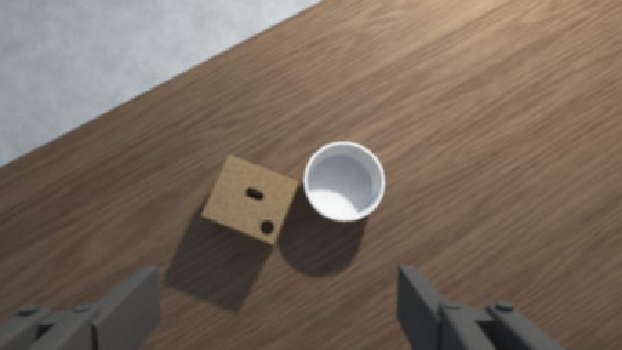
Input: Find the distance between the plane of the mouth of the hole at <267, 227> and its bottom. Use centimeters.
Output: 2 centimetres.
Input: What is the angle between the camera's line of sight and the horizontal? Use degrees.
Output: 77°.
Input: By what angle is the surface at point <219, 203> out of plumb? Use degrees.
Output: 90°.
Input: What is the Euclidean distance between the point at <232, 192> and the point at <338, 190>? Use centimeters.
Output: 14 centimetres.
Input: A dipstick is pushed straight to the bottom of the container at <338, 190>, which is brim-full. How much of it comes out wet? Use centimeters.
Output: 4 centimetres.
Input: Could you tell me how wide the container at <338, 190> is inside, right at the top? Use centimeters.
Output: 9 centimetres.
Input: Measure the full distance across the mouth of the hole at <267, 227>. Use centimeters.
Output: 2 centimetres.
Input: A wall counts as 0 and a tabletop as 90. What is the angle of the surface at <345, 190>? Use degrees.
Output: 90°.
